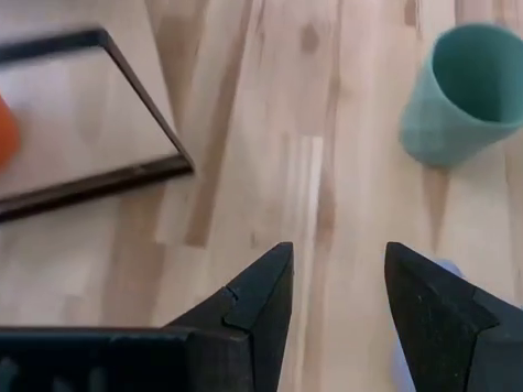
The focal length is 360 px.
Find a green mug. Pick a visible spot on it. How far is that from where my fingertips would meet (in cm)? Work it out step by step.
Where the fingertips would meet: at (345, 259), depth ≈ 11.0 cm
Green mug: at (483, 93), depth ≈ 30.9 cm
Forward = object depth − fingertip depth = 30.9 − 11.0 = 19.9 cm
Right of the fingertips ≈ 14.0 cm
Down from the fingertips ≈ -11.0 cm
Distance = √(forward² + right² + down²) = √(19.9² + 14.0² + (-11.0)²) = 26.7 cm
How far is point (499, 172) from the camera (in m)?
0.340
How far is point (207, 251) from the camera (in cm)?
29.5
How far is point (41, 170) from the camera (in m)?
0.259
